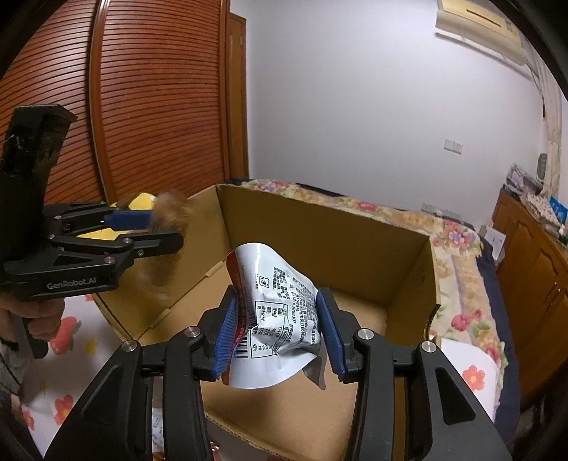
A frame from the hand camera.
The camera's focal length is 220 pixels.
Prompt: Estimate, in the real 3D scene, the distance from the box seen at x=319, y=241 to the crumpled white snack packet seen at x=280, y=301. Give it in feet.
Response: 0.6 feet

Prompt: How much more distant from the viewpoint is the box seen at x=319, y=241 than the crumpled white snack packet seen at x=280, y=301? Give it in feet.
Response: 0.6 feet

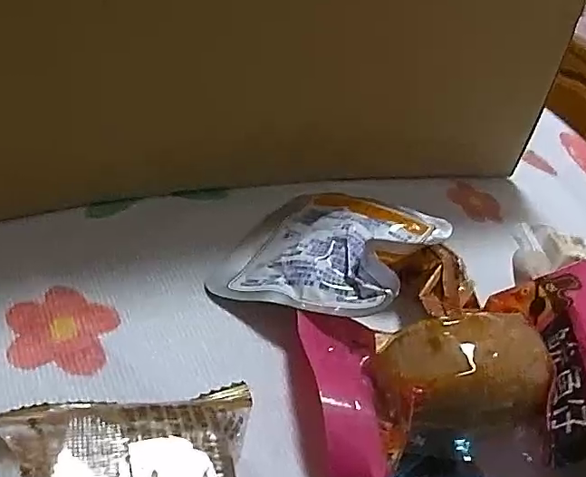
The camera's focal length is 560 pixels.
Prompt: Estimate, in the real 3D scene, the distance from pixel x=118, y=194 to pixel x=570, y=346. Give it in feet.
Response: 0.5 feet

